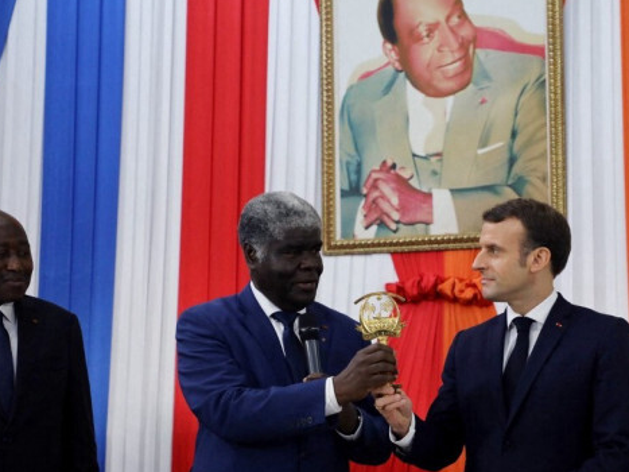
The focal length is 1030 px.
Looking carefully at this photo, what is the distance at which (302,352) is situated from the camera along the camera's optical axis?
3.40m

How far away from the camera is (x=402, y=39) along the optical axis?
17.5 feet

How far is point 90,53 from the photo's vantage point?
5672mm

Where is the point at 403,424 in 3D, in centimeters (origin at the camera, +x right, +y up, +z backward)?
(30, -64, -350)

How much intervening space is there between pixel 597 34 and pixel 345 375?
287cm

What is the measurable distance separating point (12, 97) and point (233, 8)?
132cm

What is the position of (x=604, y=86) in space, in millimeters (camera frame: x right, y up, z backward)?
(1452, 747, -5105)

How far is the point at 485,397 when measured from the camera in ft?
11.5

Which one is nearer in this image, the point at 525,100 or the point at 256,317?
the point at 256,317

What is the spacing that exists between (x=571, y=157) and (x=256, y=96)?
168cm

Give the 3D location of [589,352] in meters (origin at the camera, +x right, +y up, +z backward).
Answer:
(0.91, -0.39, -3.39)

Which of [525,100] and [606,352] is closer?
[606,352]

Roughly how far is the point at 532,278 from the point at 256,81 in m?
2.39

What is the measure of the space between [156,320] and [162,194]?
67 centimetres

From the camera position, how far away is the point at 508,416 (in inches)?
134

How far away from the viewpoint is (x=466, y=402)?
3579mm

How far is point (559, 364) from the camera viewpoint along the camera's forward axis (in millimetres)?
3393

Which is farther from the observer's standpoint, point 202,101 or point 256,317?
point 202,101

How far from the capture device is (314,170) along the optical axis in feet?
17.8

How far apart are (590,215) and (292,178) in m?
1.54

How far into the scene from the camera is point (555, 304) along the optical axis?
3.57 metres
